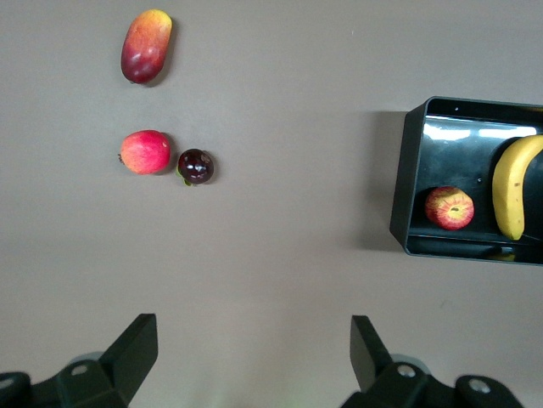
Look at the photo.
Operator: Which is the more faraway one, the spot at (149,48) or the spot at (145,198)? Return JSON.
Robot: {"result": "spot at (145,198)"}
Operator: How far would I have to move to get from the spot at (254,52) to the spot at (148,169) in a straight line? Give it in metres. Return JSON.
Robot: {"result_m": 0.27}
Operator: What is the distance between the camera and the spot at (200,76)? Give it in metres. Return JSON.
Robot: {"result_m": 0.57}
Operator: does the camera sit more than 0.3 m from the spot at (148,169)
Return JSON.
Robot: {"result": true}
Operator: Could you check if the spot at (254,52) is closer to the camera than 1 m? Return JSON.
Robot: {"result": true}
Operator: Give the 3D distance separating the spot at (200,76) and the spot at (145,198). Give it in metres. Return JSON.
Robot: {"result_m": 0.24}
